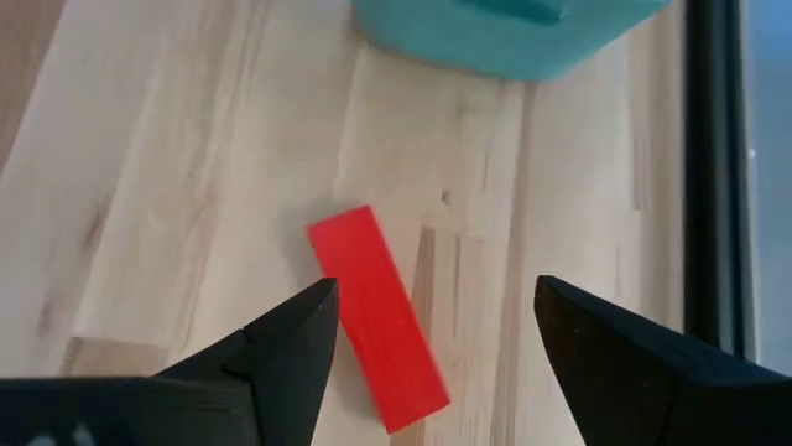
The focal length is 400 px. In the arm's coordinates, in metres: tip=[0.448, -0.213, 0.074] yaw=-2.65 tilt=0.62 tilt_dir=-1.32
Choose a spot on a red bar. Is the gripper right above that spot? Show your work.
Red bar: at (378, 321)
Where the gripper would land: (403, 302)
Offset right in the image ≈ -0.011 m
Offset up in the image ≈ -0.008 m
Image right, in the arm's axes = (cos(yaw), sin(yaw)) = (cos(-2.65), sin(-2.65)) = (-0.882, -0.472)
Image up, in the arm's axes = (-sin(yaw), cos(yaw)) = (0.472, -0.882)
Move = offset right × image right + offset up × image up = -0.011 × (-0.882, -0.472) + (-0.008) × (0.472, -0.882) = (0.006, 0.012) m
Goal = tip + move = (0.448, -0.213) + (0.006, 0.012) = (0.454, -0.201) m
Distance to move = √(0.006² + 0.012²) = 0.013 m
Lined up (within 0.02 m)? 0.013 < 0.02, so yes
